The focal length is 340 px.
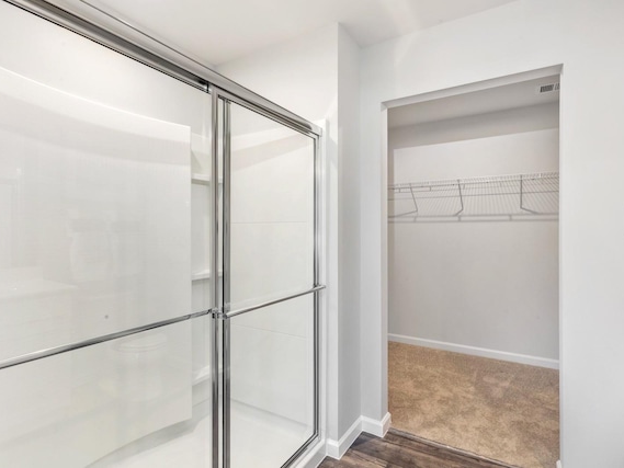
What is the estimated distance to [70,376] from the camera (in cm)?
117

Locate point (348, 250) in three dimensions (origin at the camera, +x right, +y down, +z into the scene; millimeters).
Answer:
(217, 98, 2029)

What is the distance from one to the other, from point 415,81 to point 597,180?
1056mm

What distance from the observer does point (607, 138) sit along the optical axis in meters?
1.50

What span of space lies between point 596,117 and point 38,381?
2.40 m

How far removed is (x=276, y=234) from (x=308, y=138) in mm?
565

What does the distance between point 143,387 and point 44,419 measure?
31 centimetres

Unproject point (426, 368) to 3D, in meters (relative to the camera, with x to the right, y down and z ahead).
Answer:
(1.03, 1.22, 3.07)

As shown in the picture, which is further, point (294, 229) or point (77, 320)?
point (294, 229)

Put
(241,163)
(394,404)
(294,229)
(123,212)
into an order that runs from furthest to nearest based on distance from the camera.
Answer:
1. (394,404)
2. (294,229)
3. (241,163)
4. (123,212)

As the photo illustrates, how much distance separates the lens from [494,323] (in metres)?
3.25

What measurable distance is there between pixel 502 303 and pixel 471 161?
4.59 feet

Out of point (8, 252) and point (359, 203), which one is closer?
point (8, 252)

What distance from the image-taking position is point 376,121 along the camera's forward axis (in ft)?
6.92

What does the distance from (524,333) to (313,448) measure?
235cm

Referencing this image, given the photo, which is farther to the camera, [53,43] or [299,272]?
[299,272]

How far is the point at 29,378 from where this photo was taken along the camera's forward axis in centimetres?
107

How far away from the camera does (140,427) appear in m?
1.39

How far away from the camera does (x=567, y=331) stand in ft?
5.24

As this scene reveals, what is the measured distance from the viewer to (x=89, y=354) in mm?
1190

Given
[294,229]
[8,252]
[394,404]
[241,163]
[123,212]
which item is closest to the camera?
[8,252]

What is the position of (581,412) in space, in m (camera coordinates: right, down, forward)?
(1.26, 0.83, 1.56)

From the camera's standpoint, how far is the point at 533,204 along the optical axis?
121 inches
